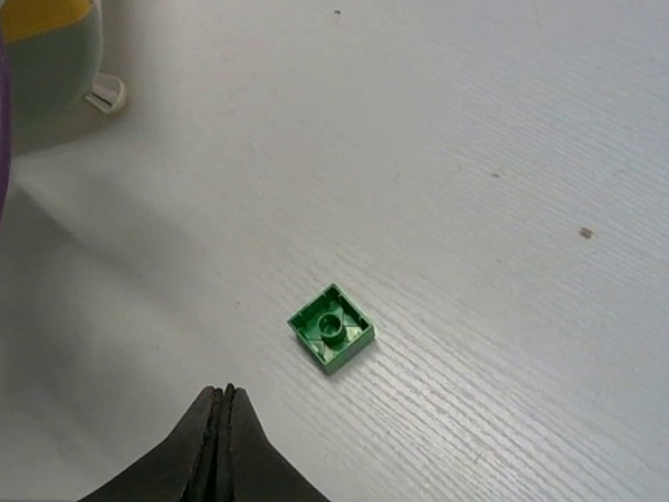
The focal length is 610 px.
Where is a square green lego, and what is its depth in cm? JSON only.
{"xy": [330, 326], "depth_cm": 32.3}
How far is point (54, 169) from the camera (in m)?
0.413
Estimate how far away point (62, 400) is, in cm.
36.3
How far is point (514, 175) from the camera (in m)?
0.329
